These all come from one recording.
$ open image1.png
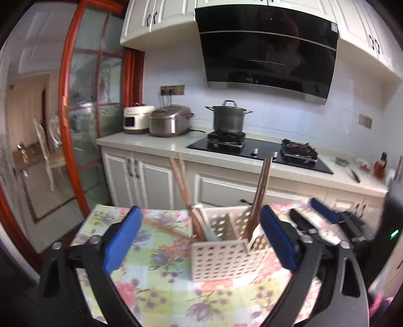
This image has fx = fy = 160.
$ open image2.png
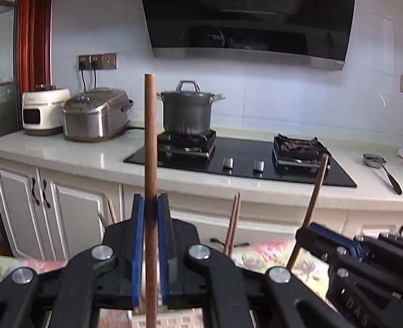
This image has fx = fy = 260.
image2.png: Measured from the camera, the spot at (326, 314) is 5.6 cm away.
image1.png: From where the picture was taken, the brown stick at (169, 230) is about 40.0 cm away.
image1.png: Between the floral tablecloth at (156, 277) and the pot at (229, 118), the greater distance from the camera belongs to the pot.
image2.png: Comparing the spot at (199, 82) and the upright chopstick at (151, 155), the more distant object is the spot at (199, 82).
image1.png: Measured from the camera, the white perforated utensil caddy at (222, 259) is 22.2 cm away.
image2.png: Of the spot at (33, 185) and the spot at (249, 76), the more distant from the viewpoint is the spot at (249, 76).
